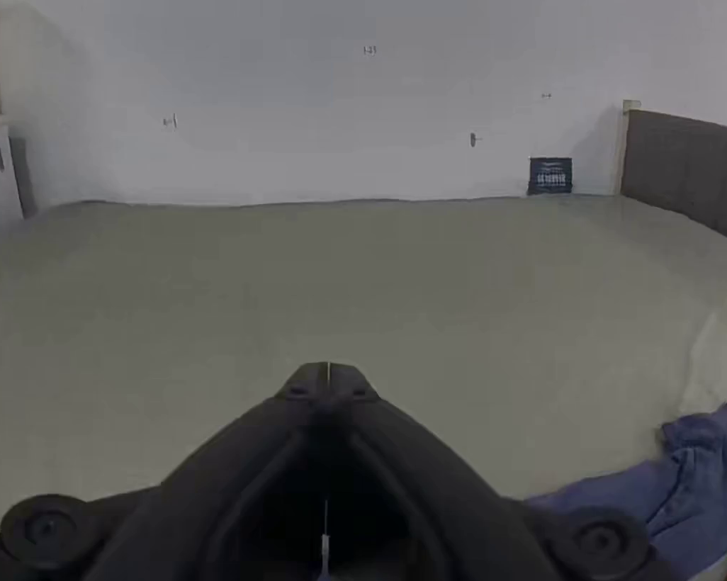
1. Depth reading at the point at (x=1, y=161)?
About 886 mm
2. Which one's further back, the point at (x=582, y=305) or the point at (x=40, y=85)?
The point at (x=40, y=85)
3. Depth reading at the point at (x=266, y=131)?
About 1123 mm
4. Let me know whether the point at (x=151, y=76) is farther from the camera than 1800 mm.
No
5. What is the depth value of the point at (x=453, y=13)?
About 994 mm
6. At what distance from the camera does the point at (x=9, y=62) appear?
About 889 mm
7. For the log: distance between the point at (x=151, y=76) and the point at (x=582, y=305)?
About 1294 mm
